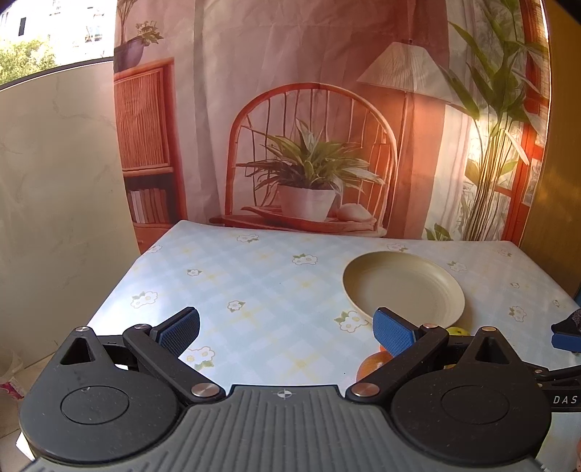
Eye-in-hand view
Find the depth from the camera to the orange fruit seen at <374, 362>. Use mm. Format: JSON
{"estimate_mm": 226}
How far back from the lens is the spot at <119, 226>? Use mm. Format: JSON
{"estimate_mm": 862}
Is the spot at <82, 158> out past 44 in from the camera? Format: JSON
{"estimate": false}
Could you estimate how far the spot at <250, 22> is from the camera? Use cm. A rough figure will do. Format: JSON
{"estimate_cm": 45}
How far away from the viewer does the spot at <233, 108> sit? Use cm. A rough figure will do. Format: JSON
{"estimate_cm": 56}
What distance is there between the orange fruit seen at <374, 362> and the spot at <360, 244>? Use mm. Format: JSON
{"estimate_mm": 333}
